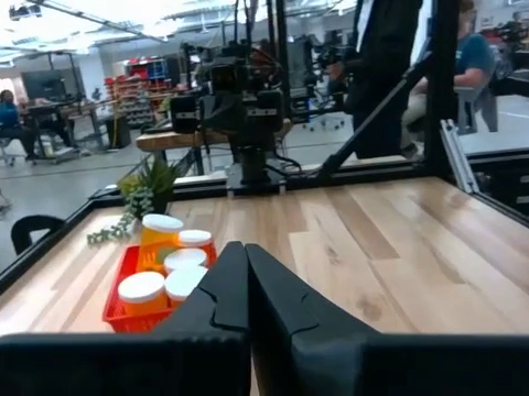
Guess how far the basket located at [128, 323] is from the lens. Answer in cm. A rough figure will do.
About 32 cm
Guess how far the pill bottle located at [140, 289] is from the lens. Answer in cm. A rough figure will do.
About 33 cm
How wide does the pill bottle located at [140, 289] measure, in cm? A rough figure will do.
About 4 cm
